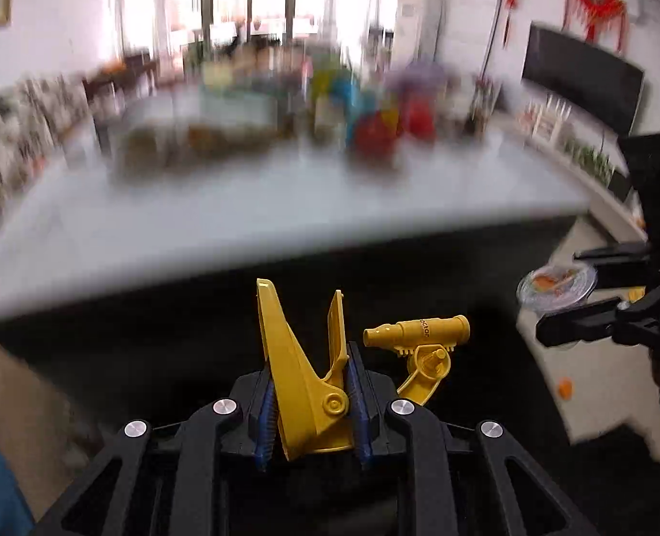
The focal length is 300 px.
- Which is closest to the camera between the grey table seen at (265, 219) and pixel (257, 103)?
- the grey table seen at (265, 219)
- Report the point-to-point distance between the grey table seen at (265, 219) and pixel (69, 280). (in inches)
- around 5.4 inches
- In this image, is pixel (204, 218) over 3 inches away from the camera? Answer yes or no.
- yes
